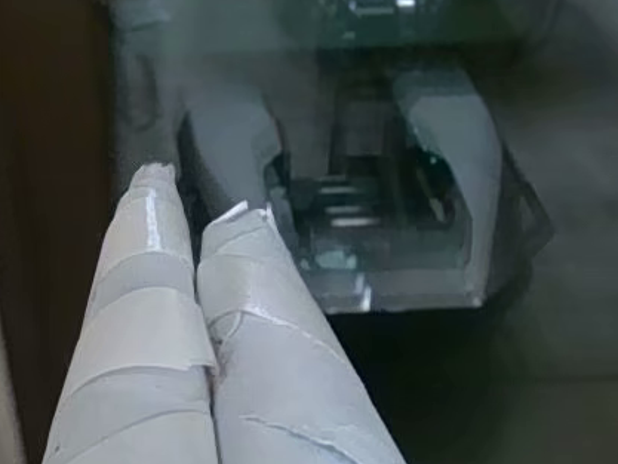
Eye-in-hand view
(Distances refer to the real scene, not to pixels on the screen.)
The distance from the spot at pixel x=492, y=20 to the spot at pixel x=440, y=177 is 133 millimetres.
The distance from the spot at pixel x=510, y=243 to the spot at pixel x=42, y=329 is 402 millimetres.
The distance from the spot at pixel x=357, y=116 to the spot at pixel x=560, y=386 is 385 millimetres.
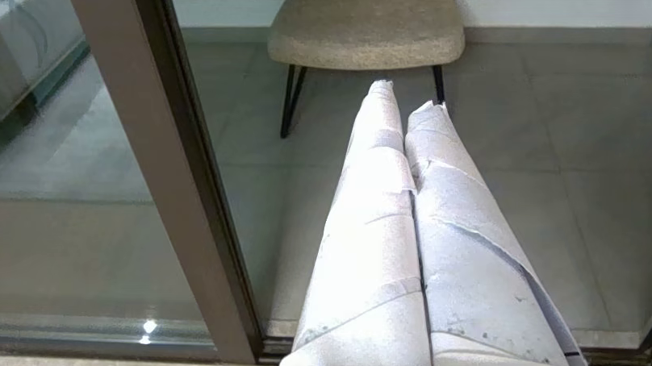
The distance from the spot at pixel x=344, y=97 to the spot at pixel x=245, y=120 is 397 millimetres.
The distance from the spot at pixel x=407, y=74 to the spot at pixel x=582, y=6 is 821 millimetres.
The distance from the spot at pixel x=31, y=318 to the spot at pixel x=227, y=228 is 685 millimetres.
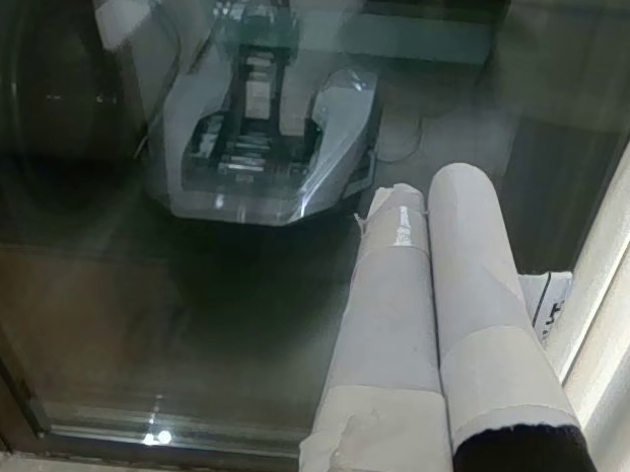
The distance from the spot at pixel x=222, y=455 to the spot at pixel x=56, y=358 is 348 millimetres.
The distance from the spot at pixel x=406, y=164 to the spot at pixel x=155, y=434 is 797 millimetres.
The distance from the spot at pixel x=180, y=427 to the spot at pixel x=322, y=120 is 754 millimetres.
